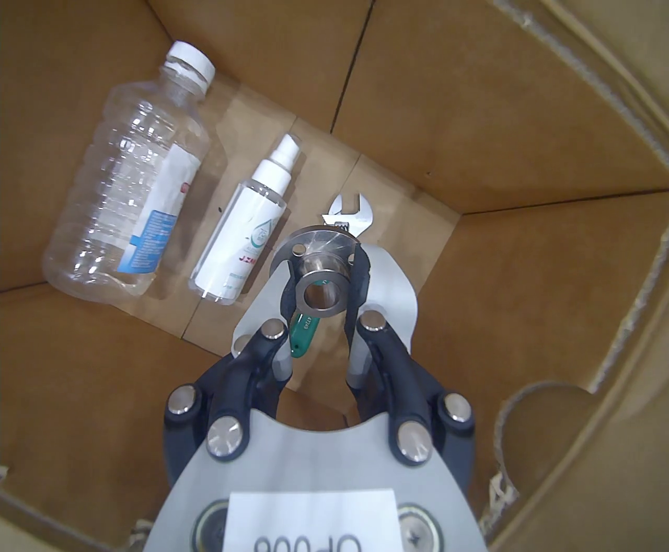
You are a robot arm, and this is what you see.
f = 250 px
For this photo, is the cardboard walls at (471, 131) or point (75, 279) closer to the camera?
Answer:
The cardboard walls at (471, 131) is closer to the camera.
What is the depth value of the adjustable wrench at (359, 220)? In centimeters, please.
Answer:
The depth is 21.4 centimeters.
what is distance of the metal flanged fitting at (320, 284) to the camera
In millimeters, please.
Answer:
125 millimeters, roughly.
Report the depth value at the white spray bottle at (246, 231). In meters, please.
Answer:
That's 0.182 meters.
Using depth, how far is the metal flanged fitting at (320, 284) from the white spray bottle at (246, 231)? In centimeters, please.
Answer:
I'd say 8.7 centimeters.
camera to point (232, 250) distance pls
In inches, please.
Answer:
The depth is 7.2 inches.
